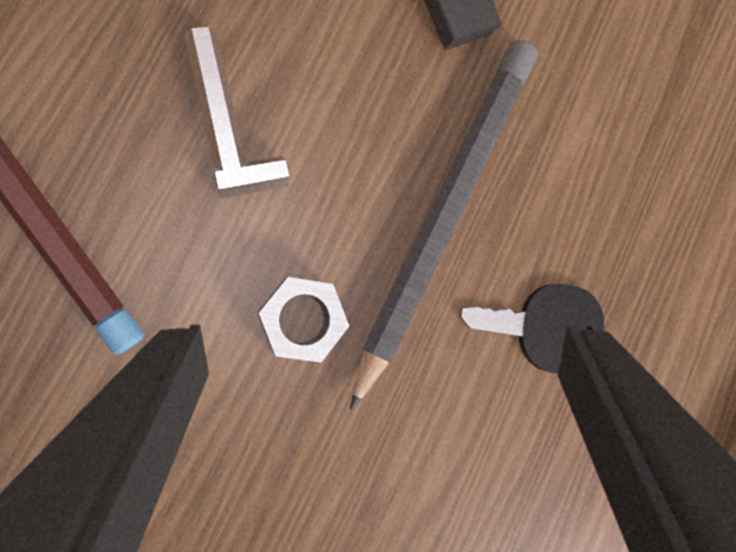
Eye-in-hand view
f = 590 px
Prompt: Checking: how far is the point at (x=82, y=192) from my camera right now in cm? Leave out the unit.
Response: 14.2

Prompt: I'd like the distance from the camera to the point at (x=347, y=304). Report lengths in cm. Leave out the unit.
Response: 15.6

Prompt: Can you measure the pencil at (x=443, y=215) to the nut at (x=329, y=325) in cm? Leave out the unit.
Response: 4.2

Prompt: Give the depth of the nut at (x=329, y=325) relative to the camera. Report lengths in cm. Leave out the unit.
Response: 14.5

